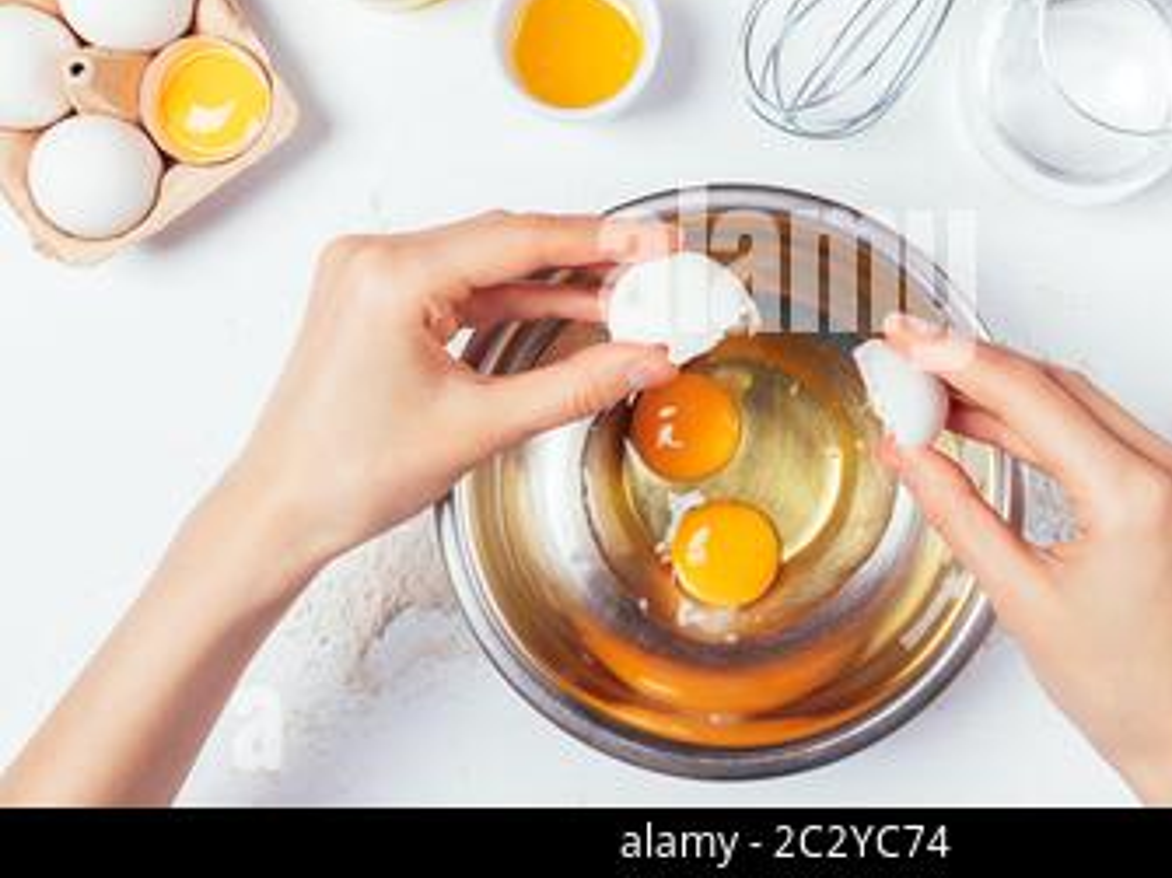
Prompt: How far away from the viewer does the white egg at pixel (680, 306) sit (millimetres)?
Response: ~701mm

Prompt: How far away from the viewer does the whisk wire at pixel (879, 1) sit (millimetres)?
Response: ~817mm

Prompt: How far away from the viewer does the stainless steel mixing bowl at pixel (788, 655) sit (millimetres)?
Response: ~788mm

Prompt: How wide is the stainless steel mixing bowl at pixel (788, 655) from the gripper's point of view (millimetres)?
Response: ~195mm

